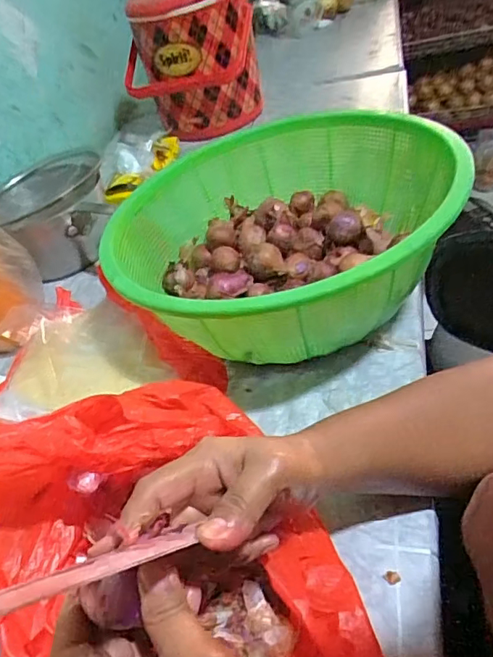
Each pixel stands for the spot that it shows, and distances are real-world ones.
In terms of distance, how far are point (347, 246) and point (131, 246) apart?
0.251 meters

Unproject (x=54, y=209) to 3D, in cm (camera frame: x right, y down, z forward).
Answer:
(-25.9, -15.8, 70.2)

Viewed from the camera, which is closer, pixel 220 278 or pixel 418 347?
pixel 418 347

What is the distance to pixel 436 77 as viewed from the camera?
2.111 m

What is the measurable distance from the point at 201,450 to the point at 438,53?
2.260 m

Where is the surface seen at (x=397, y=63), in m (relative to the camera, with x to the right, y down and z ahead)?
(0.310, -0.543, 1.111)

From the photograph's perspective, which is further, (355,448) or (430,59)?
(430,59)

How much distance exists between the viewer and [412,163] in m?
0.576

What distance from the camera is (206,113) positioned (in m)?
0.995

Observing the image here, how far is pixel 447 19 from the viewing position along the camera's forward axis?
6.601ft

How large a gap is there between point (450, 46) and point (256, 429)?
2172 mm

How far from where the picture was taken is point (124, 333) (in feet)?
1.885

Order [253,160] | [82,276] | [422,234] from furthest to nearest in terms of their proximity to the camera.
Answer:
1. [82,276]
2. [253,160]
3. [422,234]

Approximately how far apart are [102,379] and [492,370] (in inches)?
14.11

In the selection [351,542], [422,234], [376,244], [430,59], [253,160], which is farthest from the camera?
[430,59]

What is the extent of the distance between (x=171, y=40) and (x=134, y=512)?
35.79 inches

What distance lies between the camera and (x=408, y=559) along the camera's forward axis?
355mm

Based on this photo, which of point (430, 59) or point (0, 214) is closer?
point (0, 214)

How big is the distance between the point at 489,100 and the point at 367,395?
83.52 inches

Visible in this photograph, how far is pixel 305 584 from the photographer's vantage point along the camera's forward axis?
314mm

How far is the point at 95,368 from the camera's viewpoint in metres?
0.538

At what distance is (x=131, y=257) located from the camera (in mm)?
612

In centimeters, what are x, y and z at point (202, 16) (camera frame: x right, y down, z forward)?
(-7.5, -52.5, 91.3)
